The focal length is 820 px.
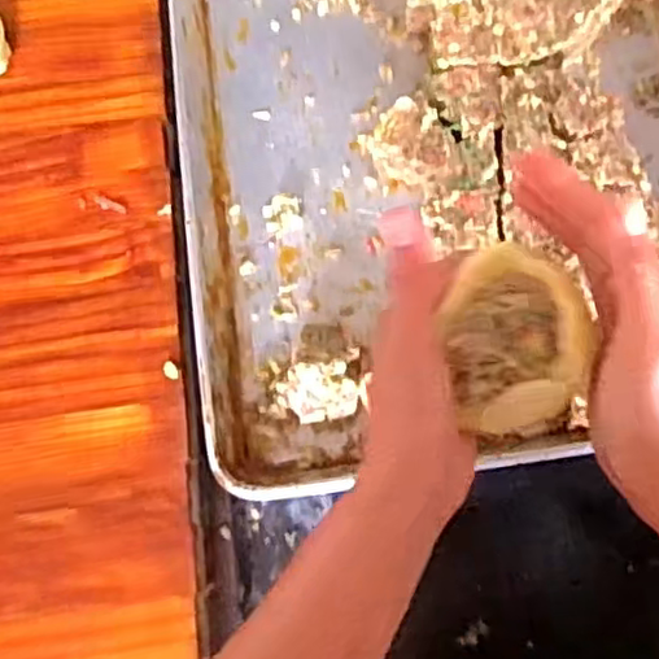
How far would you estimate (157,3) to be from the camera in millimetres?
631

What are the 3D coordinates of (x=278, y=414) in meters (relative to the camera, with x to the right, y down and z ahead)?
(-0.034, 0.057, 0.604)

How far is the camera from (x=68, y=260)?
623mm

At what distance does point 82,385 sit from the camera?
611 millimetres

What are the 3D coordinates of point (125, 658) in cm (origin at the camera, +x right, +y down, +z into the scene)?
(-13.2, 21.3, 59.5)

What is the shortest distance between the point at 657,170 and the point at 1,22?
524 millimetres

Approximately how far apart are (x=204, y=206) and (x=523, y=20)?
278mm

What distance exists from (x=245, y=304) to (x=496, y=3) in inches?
11.69

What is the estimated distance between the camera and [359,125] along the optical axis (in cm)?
63.8

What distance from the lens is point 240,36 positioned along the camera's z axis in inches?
25.85

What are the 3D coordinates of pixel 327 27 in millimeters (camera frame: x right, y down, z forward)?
(-1, -250, 651)

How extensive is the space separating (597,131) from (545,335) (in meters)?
0.25

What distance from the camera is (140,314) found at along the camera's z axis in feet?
2.01

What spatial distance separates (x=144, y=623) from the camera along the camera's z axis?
59.3cm

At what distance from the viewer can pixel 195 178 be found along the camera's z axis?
0.61m

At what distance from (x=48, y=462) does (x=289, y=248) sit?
8.84 inches

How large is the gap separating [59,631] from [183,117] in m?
0.37

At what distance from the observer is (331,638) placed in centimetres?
35.8
